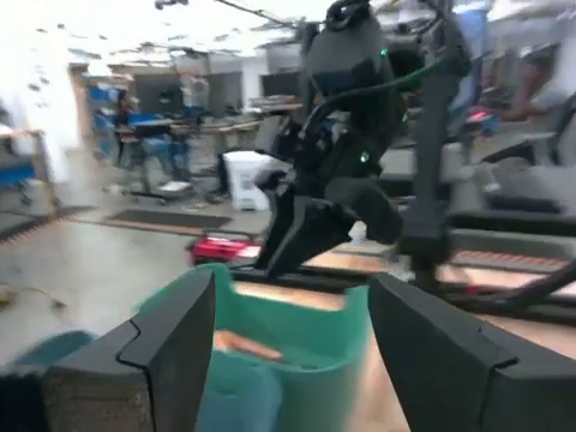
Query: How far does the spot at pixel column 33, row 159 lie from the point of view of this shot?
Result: 4.22 m.
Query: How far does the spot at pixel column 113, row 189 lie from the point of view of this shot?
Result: 5.24 m.
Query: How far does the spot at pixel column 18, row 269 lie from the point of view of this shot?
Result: 2.91 m.
